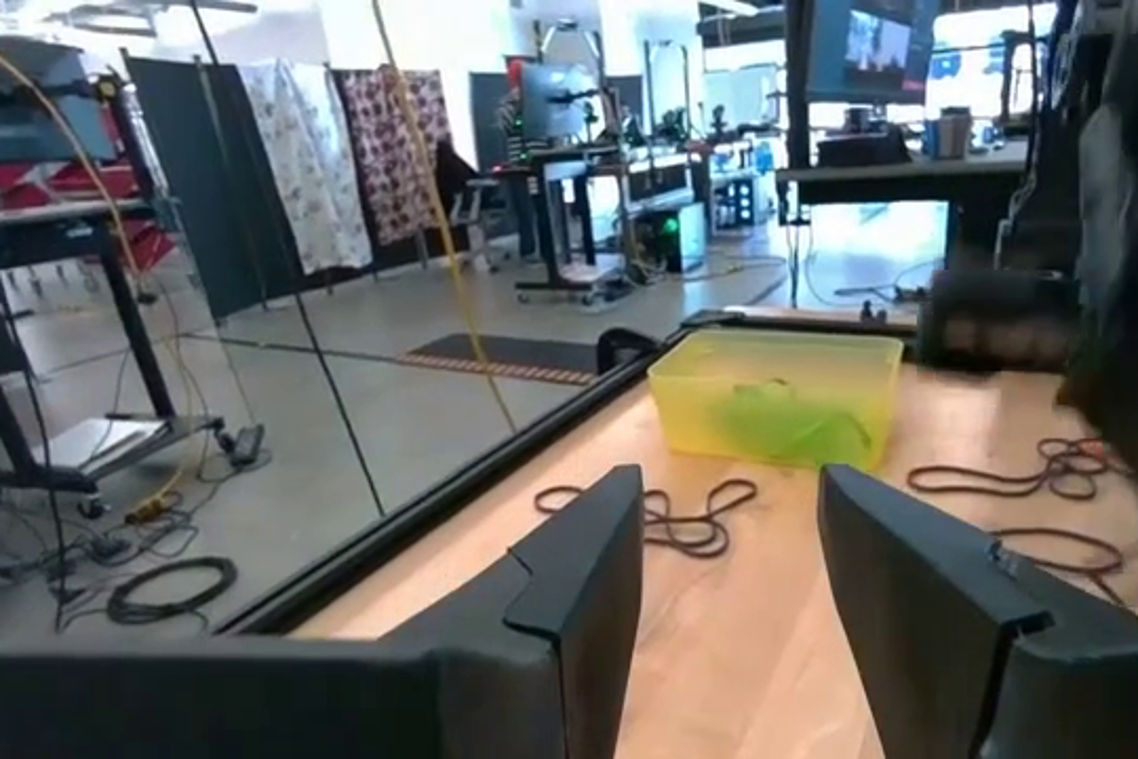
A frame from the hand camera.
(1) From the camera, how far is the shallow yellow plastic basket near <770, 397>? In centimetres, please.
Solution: 50
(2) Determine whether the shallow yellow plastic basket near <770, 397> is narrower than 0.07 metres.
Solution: no
